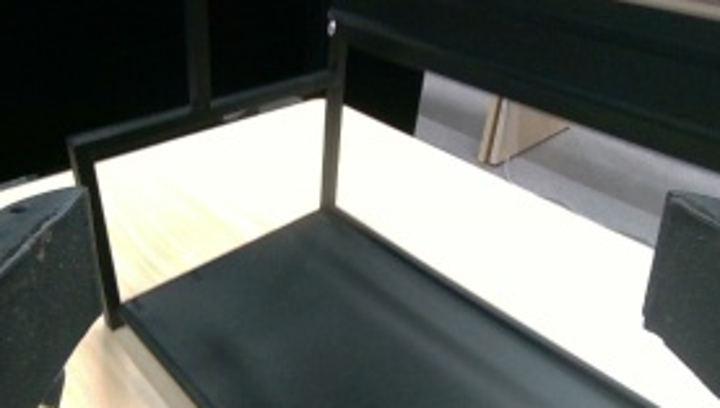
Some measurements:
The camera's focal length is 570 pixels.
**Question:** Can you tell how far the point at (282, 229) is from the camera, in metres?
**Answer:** 0.461 metres.

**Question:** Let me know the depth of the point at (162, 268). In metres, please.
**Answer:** 0.452 metres.

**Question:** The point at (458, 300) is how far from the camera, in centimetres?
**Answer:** 41.1 centimetres.

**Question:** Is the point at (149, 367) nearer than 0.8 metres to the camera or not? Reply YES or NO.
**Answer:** YES.

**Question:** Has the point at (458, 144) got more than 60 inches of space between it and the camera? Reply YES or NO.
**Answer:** YES.

